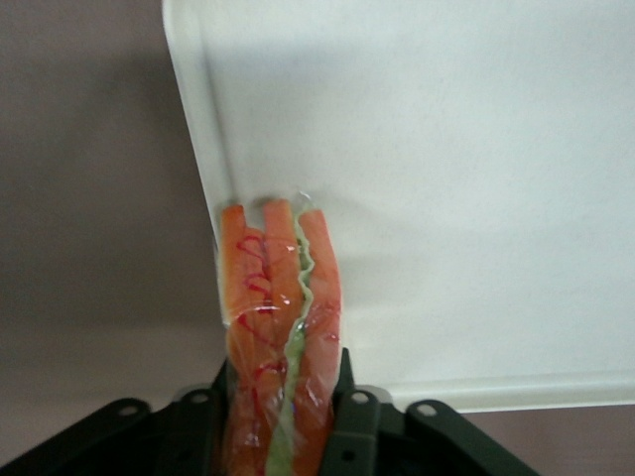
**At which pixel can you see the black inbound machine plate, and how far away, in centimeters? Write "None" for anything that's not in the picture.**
None

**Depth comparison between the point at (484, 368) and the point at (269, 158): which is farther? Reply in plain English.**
I think the point at (484, 368).

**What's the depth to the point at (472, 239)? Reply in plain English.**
20.3 centimetres.

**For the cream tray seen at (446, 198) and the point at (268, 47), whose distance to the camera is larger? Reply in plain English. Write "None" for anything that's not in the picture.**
My answer is the cream tray seen at (446, 198).

